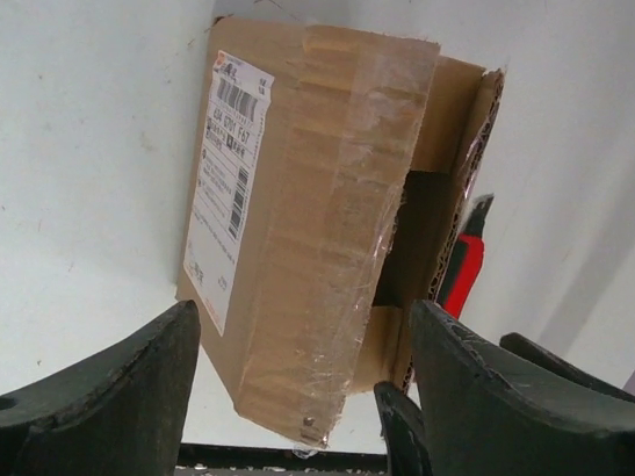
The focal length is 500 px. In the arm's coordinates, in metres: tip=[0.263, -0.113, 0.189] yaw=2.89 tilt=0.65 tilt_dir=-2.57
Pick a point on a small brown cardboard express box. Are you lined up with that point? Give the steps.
Small brown cardboard express box: at (347, 117)
Where the gripper would land if it went straight down: (165, 167)
Error right in the picture ≈ 0.040 m
Error up in the picture ≈ 0.046 m
Picture right, in the arm's axes = (cos(yaw), sin(yaw)) = (cos(2.89), sin(2.89)) = (-0.969, 0.249)
Picture up, in the arm's axes = (-sin(yaw), cos(yaw)) = (-0.249, -0.969)
Move = error right × picture right + error up × picture up = 0.040 × (-0.969, 0.249) + 0.046 × (-0.249, -0.969) = (-0.050, -0.035) m
Target = tip + move = (0.263, -0.113) + (-0.050, -0.035) = (0.213, -0.148) m
Distance to move = √((-0.050)² + (-0.035)²) = 0.061 m
Lined up (within 0.02 m)? 0.061 ≥ 0.02, so no
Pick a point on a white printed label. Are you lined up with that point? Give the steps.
White printed label: at (242, 83)
Where the gripper would land if it went straight down: (165, 167)
Error right in the picture ≈ 0.023 m
Error up in the picture ≈ 0.054 m
Picture right, in the arm's axes = (cos(yaw), sin(yaw)) = (cos(2.89), sin(2.89)) = (-0.969, 0.249)
Picture up, in the arm's axes = (-sin(yaw), cos(yaw)) = (-0.249, -0.969)
Move = error right × picture right + error up × picture up = 0.023 × (-0.969, 0.249) + 0.054 × (-0.249, -0.969) = (-0.036, -0.047) m
Target = tip + move = (0.263, -0.113) + (-0.036, -0.047) = (0.227, -0.160) m
Distance to move = √((-0.036)² + (-0.047)²) = 0.059 m
Lined up (within 0.02 m)? 0.059 ≥ 0.02, so no
